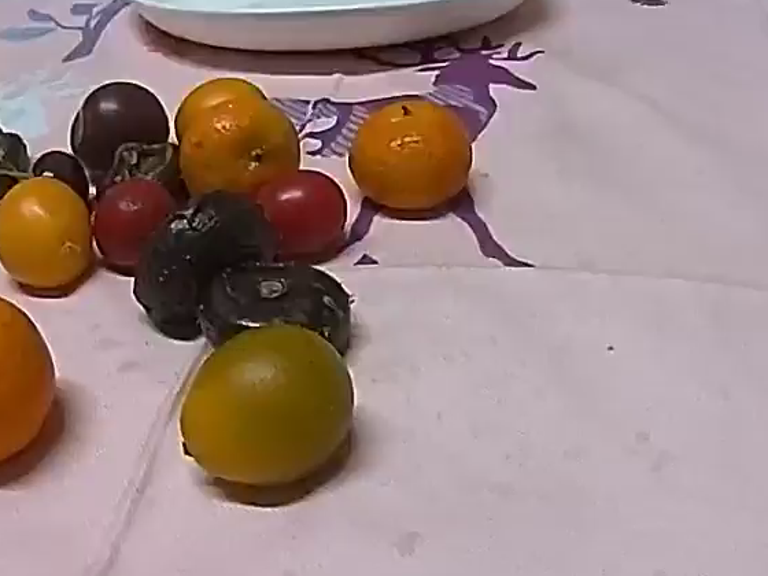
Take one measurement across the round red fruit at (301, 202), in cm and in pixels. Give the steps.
Real size ~ 3.1 cm
Edges: (288, 173), (327, 257)
Size in the image = sqrt((327 - 288)**2 + (257 - 173)**2) = 93 px
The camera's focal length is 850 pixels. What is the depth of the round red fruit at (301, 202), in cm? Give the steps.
Distance from the camera = focal length * real size / size in the image = 850 * 3.1 / 93 = 28.3 cm
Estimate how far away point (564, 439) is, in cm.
21.0
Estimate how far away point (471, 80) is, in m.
0.38
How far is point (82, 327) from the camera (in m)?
0.24
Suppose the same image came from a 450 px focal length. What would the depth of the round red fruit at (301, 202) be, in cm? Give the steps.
Distance from the camera = focal length * real size / size in the image = 450 * 3.1 / 93 = 15.0 cm
